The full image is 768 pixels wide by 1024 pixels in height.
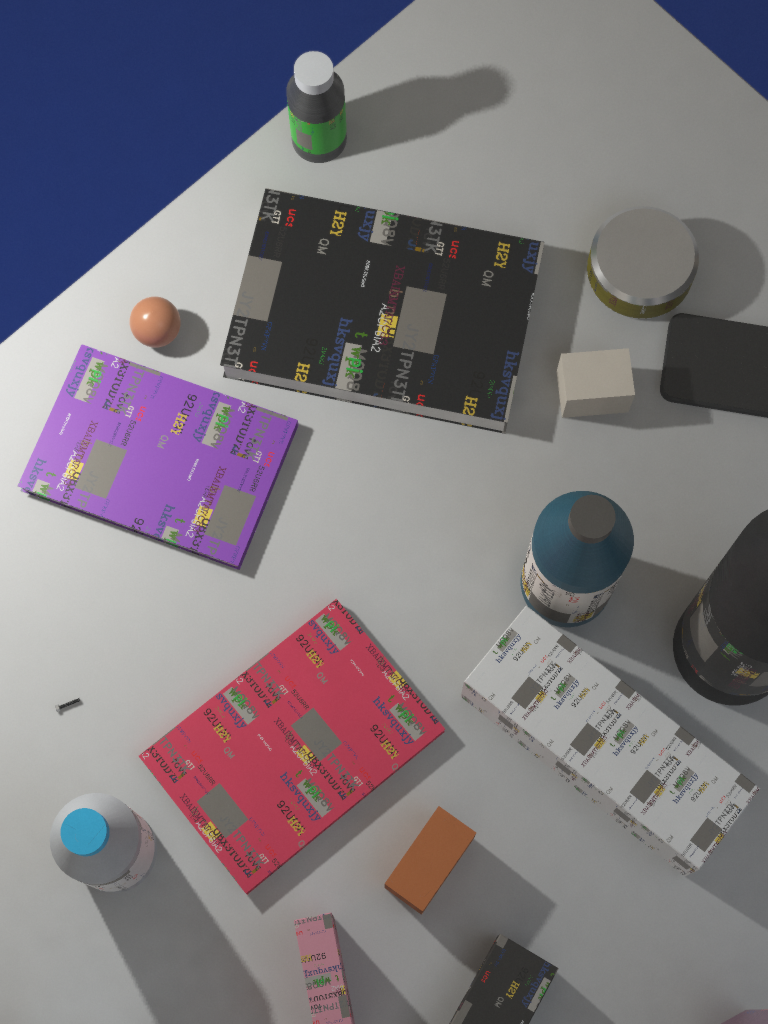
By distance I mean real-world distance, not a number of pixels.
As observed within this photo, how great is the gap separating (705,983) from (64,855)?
46.1cm

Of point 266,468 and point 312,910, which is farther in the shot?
point 266,468

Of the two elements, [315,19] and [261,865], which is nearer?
[261,865]

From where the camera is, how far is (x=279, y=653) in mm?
1271

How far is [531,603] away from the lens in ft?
4.186

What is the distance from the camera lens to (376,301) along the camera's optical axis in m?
1.336

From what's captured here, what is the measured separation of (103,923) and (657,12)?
863mm

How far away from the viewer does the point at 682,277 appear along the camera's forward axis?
1.331 m

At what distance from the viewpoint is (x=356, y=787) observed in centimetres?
124.2

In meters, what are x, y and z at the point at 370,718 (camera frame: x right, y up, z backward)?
(-0.010, -0.152, -1.257)

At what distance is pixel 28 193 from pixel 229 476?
1006mm

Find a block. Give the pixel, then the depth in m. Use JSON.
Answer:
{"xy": [595, 383], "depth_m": 1.302}

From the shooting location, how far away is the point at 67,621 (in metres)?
1.291

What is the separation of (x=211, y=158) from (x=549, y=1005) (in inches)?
51.67

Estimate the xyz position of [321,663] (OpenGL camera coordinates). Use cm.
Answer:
(-4.6, -11.3, -126.9)

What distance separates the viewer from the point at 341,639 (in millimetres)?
1274

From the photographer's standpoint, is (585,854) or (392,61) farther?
(392,61)

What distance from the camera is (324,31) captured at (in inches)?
88.33

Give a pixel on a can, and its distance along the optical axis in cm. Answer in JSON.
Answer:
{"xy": [642, 262], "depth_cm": 133.5}
